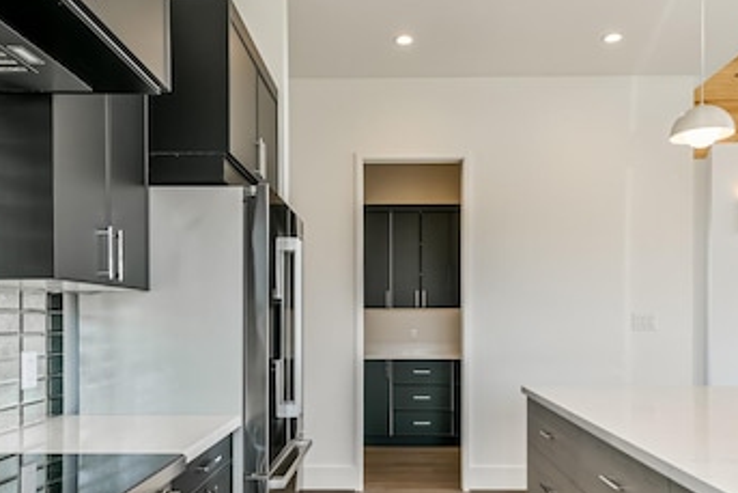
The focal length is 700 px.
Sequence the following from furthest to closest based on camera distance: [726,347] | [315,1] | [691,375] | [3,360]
[726,347] > [691,375] > [315,1] > [3,360]

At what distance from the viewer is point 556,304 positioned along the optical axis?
4866 mm

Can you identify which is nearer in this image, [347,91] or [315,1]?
[315,1]

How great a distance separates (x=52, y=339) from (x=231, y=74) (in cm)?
107

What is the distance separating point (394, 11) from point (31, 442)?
117 inches

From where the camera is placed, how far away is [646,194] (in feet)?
16.1

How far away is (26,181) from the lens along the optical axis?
174 cm

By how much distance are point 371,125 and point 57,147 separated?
342 centimetres

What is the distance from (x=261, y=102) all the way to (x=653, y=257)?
308cm

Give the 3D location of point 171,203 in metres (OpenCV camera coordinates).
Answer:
(-0.66, -0.14, 2.41)

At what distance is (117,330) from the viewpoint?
2359mm

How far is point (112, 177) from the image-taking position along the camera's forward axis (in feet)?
6.79

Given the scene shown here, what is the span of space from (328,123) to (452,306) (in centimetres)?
219

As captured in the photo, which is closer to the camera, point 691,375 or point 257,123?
point 257,123

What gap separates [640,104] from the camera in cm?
498

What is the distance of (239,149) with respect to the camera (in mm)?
2575

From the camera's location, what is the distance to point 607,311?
484cm

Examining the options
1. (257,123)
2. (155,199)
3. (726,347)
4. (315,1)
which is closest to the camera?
(155,199)

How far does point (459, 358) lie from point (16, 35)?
207 inches

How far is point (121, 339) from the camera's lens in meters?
2.35

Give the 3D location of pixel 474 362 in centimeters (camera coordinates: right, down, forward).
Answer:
(74, 81, 482)

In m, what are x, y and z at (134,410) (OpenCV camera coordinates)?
(-0.78, 0.55, 2.32)

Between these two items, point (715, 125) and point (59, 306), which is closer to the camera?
point (59, 306)
